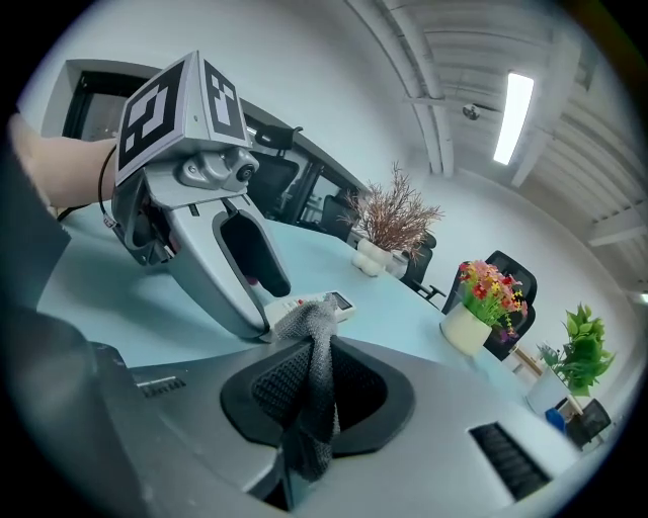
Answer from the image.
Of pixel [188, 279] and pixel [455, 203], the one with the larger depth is pixel [455, 203].
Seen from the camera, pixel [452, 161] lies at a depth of 193 centimeters.
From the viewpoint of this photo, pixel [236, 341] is 11 centimeters away.
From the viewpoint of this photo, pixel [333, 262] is 39 centimeters away.
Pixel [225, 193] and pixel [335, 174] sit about 261 centimeters from each other.
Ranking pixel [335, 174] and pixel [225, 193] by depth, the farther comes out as pixel [335, 174].
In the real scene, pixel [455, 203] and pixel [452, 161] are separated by 80 centimeters, point to point.
